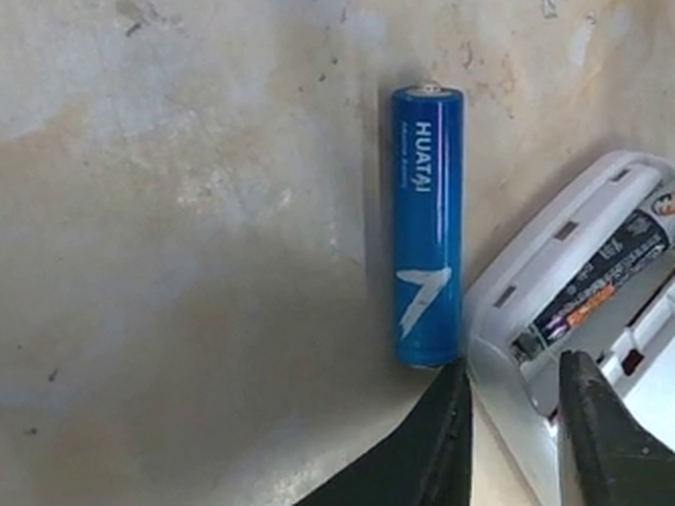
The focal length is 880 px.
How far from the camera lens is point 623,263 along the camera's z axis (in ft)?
0.479

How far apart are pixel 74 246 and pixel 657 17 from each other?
112 millimetres

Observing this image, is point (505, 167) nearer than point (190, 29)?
No

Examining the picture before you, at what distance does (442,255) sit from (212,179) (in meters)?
0.036

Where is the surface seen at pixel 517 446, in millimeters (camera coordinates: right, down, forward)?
(33, 36, 160)

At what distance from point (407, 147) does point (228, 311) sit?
0.110 feet

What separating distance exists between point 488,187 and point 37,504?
0.080 m

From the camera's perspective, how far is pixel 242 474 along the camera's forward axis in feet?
0.436

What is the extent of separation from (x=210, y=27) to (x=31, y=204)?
0.029 meters

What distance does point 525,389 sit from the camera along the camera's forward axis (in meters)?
0.144

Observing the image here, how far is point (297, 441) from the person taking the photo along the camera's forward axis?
0.137 metres

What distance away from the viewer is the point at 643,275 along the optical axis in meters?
0.153

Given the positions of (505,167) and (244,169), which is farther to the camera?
(505,167)

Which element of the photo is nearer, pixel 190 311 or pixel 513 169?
pixel 190 311

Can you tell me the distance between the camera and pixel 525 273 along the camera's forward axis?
0.145 m

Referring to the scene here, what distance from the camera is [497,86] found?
14.1 centimetres

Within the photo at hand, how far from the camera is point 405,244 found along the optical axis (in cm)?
13.1

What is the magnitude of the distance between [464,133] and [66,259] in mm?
62

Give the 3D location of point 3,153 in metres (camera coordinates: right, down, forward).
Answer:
(-0.035, -0.011, 0.103)

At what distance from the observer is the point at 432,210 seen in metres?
0.129

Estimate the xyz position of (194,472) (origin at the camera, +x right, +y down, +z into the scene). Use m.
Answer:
(-0.019, 0.031, 0.128)
